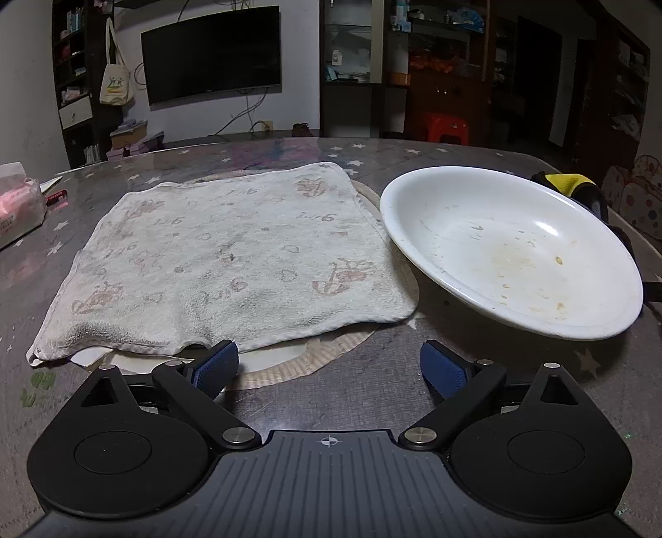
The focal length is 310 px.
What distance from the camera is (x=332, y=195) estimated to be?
12.84 inches

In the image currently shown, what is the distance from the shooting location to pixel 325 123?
202.5 centimetres

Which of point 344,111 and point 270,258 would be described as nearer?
point 270,258

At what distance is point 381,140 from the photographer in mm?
526

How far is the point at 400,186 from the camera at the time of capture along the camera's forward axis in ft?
0.80

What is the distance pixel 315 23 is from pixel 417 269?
88.29 inches

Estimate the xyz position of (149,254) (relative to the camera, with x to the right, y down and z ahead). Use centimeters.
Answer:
(-16.1, -1.6, 24.3)

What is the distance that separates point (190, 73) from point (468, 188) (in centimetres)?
230.1

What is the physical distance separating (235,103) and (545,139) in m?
4.53

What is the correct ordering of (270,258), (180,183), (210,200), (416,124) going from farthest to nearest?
(416,124)
(180,183)
(210,200)
(270,258)

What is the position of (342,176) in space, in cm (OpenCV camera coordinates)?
(1.6, -11.3, 35.4)

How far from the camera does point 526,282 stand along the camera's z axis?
0.672 ft

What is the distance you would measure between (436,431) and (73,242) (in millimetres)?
379

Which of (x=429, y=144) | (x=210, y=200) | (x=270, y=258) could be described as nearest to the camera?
(x=270, y=258)

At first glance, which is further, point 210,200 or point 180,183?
point 180,183

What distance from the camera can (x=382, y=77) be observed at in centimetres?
160.1

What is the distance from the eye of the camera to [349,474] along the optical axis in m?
0.05

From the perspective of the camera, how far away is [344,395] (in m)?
0.14

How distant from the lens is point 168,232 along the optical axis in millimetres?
270

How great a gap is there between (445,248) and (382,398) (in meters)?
0.14

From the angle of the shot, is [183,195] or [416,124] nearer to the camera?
[183,195]

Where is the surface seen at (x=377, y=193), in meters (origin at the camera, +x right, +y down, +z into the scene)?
(0.053, -0.087, 0.332)

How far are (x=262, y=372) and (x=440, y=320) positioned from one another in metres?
0.11
